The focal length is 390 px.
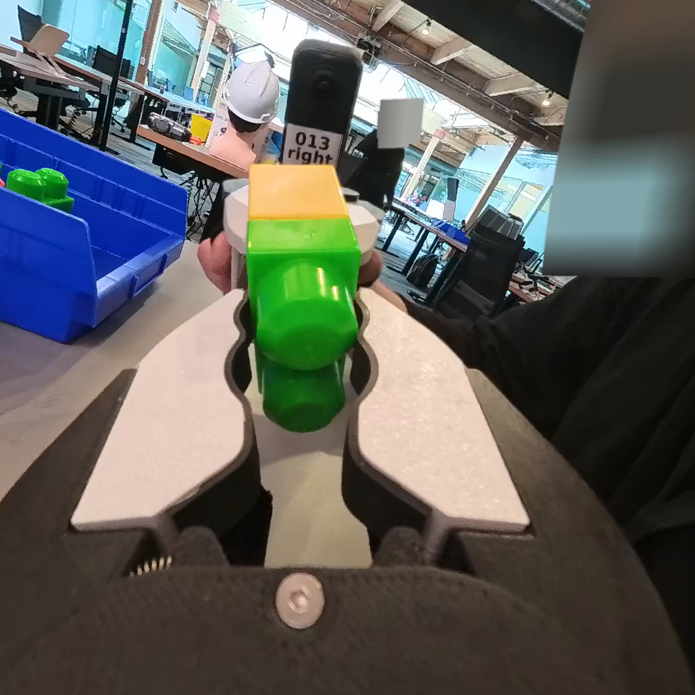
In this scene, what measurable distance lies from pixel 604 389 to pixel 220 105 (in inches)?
71.38

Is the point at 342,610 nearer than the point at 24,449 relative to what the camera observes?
Yes

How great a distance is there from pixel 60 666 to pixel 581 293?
0.457m

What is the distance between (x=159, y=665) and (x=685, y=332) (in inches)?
14.64

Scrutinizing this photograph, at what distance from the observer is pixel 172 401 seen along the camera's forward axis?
0.262ft

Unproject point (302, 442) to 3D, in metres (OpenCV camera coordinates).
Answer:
(-0.038, 0.073, 0.310)

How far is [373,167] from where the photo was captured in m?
1.833

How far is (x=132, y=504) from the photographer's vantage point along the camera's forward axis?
0.201 ft

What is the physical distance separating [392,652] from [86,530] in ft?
0.153

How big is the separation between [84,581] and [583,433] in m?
0.364

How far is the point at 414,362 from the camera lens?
0.318 ft

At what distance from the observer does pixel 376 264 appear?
0.863 feet

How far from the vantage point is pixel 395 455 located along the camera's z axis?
0.075m

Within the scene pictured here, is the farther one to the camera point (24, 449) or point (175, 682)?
point (24, 449)

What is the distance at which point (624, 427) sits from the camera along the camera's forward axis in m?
0.309

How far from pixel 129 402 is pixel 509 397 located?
423mm

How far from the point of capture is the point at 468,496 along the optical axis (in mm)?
69

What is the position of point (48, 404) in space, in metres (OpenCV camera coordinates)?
(-0.184, 0.035, 0.222)

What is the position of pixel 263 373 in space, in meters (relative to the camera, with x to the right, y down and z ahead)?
(-0.027, 0.007, 0.117)

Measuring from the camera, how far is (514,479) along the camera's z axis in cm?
7.3
